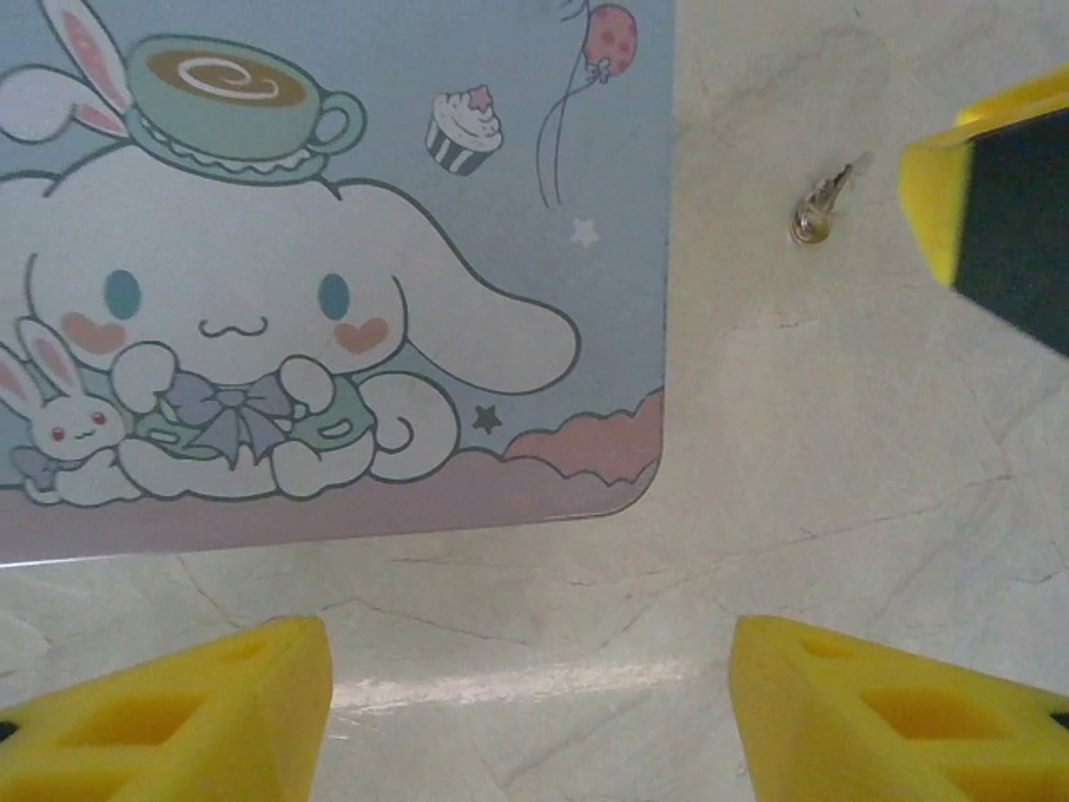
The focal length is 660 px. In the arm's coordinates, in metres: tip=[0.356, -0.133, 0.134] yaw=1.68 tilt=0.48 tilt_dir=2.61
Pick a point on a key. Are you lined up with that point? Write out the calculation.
Key: pixel (819, 209)
Where the gripper would land: (468, 562)
Offset right in the image ≈ 0.142 m
Offset up in the image ≈ 0.091 m
Image right, in the arm's axes = (cos(yaw), sin(yaw)) = (cos(1.68), sin(1.68)) = (-0.109, 0.994)
Image up, in the arm's axes = (-sin(yaw), cos(yaw)) = (-0.994, -0.109)
Move = offset right · image right + offset up · image up = 0.142 · (-0.109, 0.994) + 0.091 · (-0.994, -0.109) = (-0.106, 0.131) m
New position = tip + move = (0.356, -0.133) + (-0.106, 0.131) = (0.250, -0.002) m
Distance to move = √((-0.106)² + 0.131²) = 0.169 m
Lined up (within 0.02 m)? 0.169 ≥ 0.02, so no
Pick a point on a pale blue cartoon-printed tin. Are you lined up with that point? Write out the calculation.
Pale blue cartoon-printed tin: pixel (334, 301)
Where the gripper would land: (468, 562)
Offset right in the image ≈ -0.025 m
Offset up in the image ≈ 0.051 m
Image right, in the arm's axes = (cos(yaw), sin(yaw)) = (cos(1.68), sin(1.68)) = (-0.109, 0.994)
Image up, in the arm's axes = (-sin(yaw), cos(yaw)) = (-0.994, -0.109)
Move = offset right · image right + offset up · image up = -0.025 · (-0.109, 0.994) + 0.051 · (-0.994, -0.109) = (-0.048, -0.030) m
New position = tip + move = (0.356, -0.133) + (-0.048, -0.030) = (0.308, -0.163) m
Distance to move = √((-0.048)² + (-0.030)²) = 0.057 m
Lined up (within 0.02 m)? 0.057 ≥ 0.02, so no
